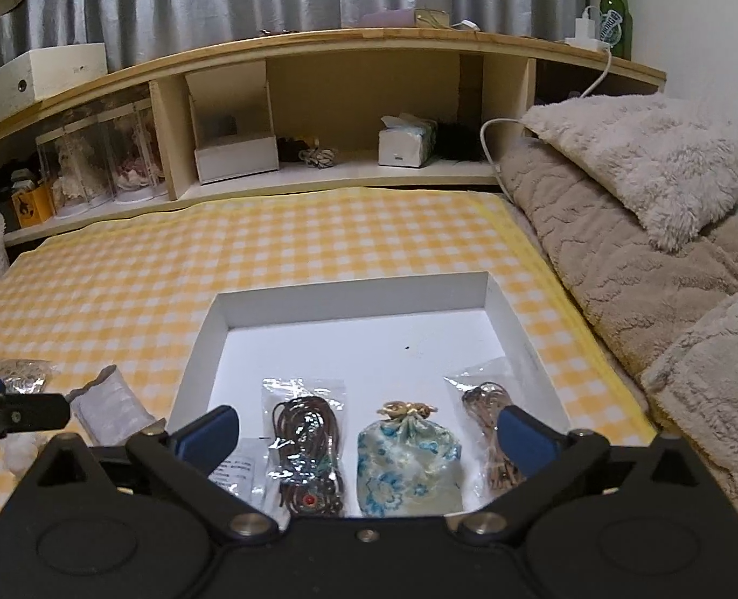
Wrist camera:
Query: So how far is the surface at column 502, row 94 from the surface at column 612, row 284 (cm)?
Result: 54.6 centimeters
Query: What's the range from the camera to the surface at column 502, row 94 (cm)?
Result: 74.7 centimeters
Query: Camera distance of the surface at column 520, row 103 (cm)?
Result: 67.1 centimeters
